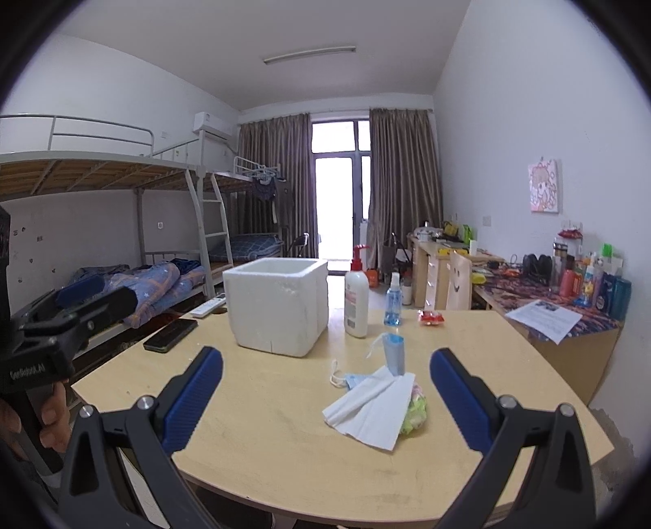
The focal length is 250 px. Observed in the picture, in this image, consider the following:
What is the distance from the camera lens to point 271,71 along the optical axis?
2.507m

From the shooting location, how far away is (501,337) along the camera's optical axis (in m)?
0.479

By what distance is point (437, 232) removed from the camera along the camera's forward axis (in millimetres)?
2710

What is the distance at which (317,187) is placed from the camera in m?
3.887

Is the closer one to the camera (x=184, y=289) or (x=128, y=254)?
(x=184, y=289)

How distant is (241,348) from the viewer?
0.491 metres

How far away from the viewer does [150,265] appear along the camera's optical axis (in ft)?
7.548

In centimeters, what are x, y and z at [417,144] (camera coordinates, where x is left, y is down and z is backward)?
(-139.4, -202.3, -323.3)

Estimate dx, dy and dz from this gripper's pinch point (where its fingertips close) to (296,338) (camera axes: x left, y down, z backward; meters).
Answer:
(0.055, 0.075, -0.318)

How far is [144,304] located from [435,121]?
14.174 feet

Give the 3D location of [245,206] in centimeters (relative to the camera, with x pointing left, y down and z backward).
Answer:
(137.4, -122.2, -400.6)

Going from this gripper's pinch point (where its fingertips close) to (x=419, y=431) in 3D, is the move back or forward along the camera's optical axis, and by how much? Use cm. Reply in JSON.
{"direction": "forward", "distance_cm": 13.4}

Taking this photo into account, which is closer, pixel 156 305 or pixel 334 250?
pixel 156 305

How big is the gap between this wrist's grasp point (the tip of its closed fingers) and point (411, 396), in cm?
24.3

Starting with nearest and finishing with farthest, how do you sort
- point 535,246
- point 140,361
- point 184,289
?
1. point 140,361
2. point 535,246
3. point 184,289

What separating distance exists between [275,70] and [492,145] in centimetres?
287.8

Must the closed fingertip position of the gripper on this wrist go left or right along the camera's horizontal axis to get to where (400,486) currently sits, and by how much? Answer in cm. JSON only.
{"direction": "right", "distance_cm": 7.8}

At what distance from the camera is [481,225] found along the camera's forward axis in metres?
1.962

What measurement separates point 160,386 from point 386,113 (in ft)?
13.668

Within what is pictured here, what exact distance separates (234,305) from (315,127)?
160.91 inches

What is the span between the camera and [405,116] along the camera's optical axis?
124.66 inches

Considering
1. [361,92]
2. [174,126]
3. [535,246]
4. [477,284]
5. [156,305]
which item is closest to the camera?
[477,284]

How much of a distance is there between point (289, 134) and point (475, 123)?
2862 millimetres

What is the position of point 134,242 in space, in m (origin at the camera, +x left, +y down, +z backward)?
(2.072, -0.376, -2.093)

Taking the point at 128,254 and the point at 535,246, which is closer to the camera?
the point at 535,246

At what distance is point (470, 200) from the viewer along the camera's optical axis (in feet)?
7.281

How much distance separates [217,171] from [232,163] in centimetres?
197.4
